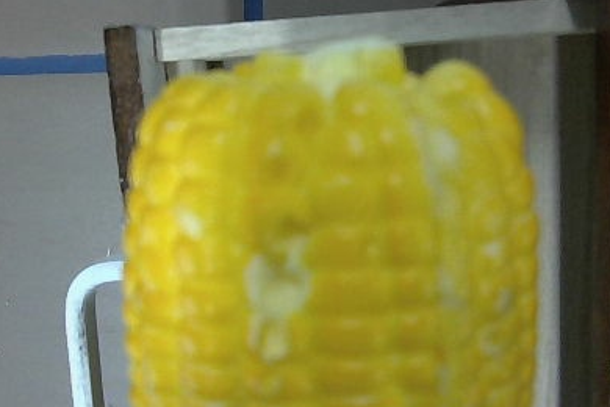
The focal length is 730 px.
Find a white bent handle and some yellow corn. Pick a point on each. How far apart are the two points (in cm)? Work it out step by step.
White bent handle: at (80, 301), depth ~ 25.3 cm
Yellow corn: at (330, 238), depth ~ 8.6 cm
Difference in the image plane ~ 7.7 cm
Depth difference = 25.3 - 8.6 = 16.7 cm
Total distance = sqrt(difference in the image plane**2 + depth difference**2) = sqrt(7.7**2 + 16.7**2) = 18.4 cm
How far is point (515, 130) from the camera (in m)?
0.100
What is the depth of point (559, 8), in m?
0.209
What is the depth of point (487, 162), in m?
0.093
